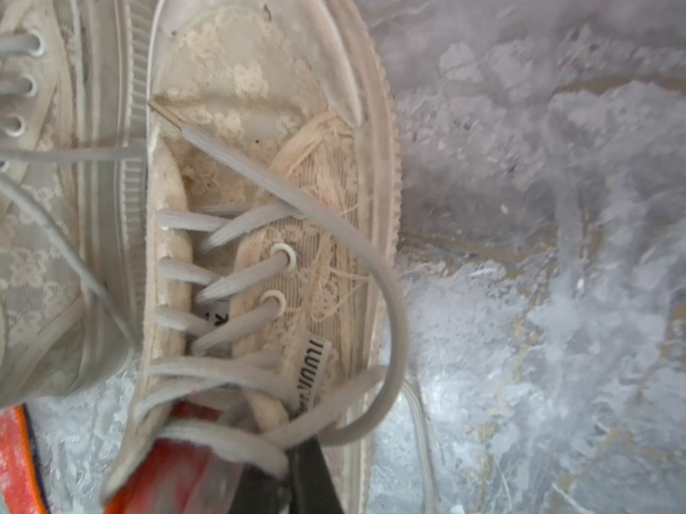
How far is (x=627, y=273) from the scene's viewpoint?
0.435 feet

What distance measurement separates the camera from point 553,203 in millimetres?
132

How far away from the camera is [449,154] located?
134 mm

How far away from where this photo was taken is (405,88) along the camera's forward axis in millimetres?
131

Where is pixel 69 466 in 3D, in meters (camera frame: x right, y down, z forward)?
(-0.233, 0.168, 0.229)

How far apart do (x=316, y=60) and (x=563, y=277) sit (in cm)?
11.9

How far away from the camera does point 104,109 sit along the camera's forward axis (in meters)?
0.116

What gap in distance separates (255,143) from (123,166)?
0.266 ft

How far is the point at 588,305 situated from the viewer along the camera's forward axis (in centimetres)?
13.7

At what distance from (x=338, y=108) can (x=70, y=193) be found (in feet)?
0.393

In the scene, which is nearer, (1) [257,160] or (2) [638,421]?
(1) [257,160]

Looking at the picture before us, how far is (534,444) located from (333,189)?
0.449 ft

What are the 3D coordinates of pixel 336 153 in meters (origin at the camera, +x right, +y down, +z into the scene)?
(-0.003, -0.030, 0.096)

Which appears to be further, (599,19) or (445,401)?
(445,401)

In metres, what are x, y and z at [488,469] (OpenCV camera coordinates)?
(0.063, 0.090, 0.158)

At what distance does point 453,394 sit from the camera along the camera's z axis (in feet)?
0.504

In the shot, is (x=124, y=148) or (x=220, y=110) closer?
(x=220, y=110)

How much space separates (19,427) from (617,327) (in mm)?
406

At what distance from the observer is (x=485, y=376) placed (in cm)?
14.9

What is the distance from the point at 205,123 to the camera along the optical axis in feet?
0.340

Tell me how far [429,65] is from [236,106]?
78 millimetres
